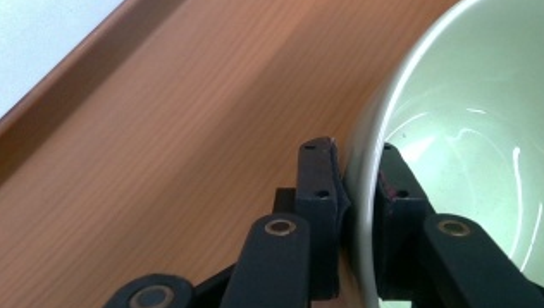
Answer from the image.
**Question:** Find the distance between pixel (302, 86) and the camera.
**Answer:** 5.2 in

**Question:** Pixel (133, 183): less than 3 in from camera? Return a boolean.
**Answer:** false

**Question:** Estimate the real-world distance between pixel (133, 183) and pixel (143, 42).
**Answer:** 1.7 in

**Question:** What is the distance between the camera and pixel (111, 181)?
**Answer:** 4.6 in

**Question:** Depth reading at pixel (186, 215)?
**Answer:** 4.8 in

**Question:** How far from pixel (329, 129) is pixel (111, 181)?
**Answer:** 2.9 in

